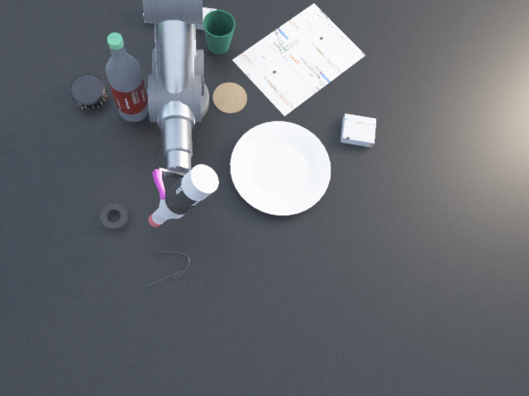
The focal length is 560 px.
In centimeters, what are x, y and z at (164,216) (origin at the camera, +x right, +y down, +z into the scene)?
(-20.9, 3.9, 117.4)

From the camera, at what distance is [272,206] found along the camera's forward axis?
53.19 inches

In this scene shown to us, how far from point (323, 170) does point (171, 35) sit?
1.627 ft

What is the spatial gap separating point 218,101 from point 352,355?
70.7cm

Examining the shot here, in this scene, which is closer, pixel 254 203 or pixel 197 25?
pixel 254 203

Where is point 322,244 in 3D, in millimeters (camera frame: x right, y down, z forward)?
(140, 112, 1349)

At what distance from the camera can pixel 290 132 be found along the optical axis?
141.8 centimetres

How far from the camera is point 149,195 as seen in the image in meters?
1.35

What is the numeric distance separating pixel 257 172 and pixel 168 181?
0.22 m

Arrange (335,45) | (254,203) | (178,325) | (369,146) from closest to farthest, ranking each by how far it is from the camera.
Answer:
(178,325) → (254,203) → (369,146) → (335,45)

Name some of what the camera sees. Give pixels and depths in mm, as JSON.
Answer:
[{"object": "bottle", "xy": [126, 81], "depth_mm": 1224}, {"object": "plate", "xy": [280, 168], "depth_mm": 1396}]

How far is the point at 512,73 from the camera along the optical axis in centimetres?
155.5

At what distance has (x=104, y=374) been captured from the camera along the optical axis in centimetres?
121.1

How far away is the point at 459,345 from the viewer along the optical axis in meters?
1.30

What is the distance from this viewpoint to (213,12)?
141.9 cm

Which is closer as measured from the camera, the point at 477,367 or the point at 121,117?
the point at 477,367

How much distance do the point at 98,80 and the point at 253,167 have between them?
0.44 m

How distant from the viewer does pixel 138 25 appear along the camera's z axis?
1492 millimetres
